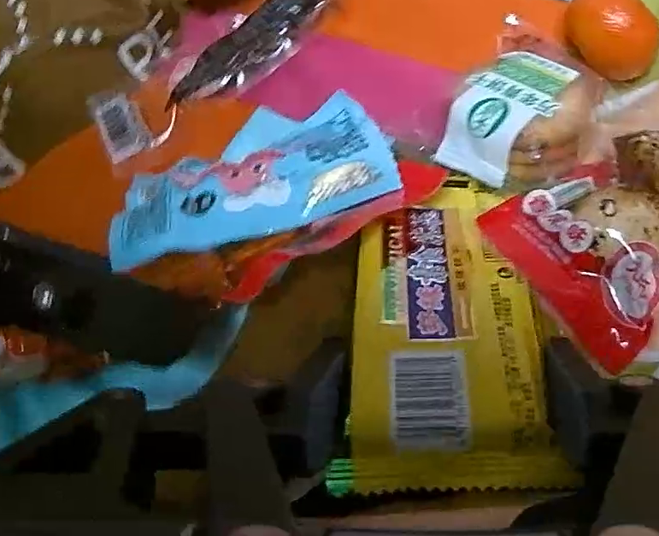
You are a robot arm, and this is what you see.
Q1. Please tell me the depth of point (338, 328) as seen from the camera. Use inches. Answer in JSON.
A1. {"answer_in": 6.5}

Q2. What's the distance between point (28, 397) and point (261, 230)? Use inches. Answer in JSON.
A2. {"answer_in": 3.4}

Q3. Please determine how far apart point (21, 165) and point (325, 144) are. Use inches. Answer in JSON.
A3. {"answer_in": 5.4}

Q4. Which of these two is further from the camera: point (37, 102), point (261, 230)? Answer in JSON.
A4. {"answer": "point (37, 102)"}

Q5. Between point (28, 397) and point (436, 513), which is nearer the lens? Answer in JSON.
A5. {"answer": "point (436, 513)"}

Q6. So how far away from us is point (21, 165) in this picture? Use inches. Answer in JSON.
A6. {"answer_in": 9.4}

